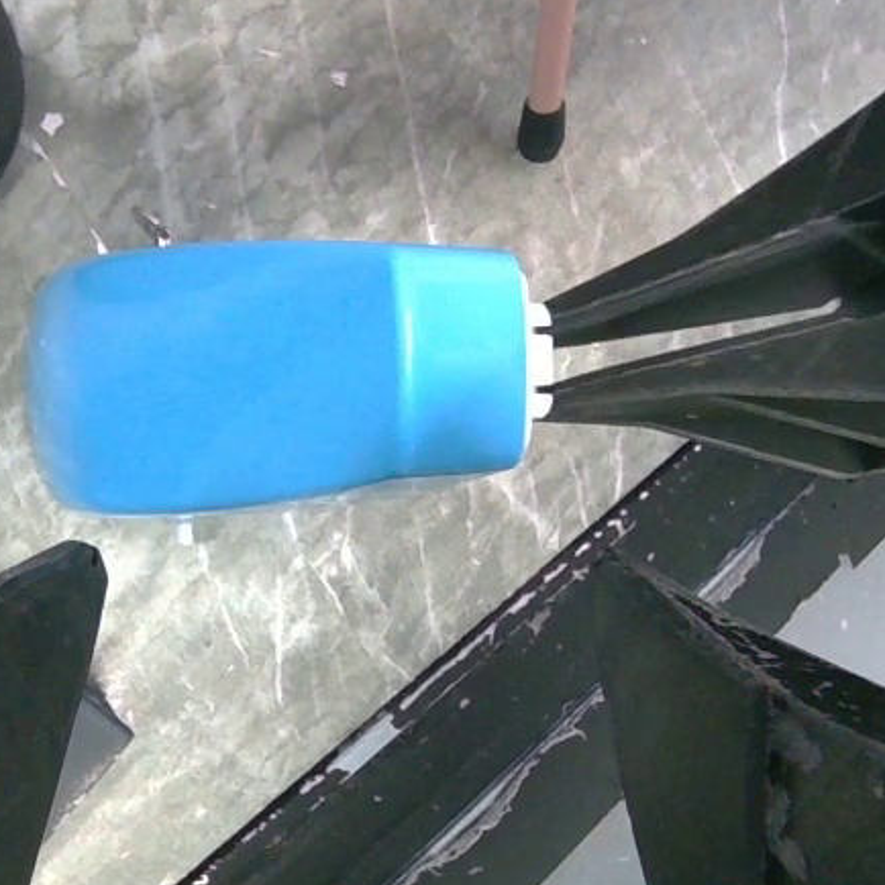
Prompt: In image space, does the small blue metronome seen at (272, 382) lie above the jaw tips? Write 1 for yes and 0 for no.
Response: 1

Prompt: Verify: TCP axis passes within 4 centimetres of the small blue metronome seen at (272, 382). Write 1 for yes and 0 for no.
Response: 1

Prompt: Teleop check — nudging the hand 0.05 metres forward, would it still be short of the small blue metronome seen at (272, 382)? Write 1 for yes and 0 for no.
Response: 0

